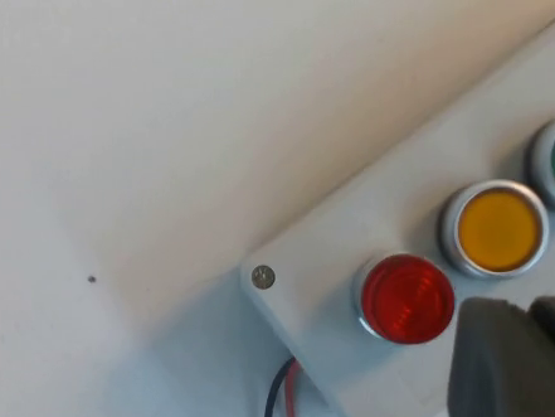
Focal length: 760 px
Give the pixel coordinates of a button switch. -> (408, 297)
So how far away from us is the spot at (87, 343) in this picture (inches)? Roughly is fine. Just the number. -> 12
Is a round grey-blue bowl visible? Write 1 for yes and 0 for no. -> 0
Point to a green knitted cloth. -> green knitted cloth not found
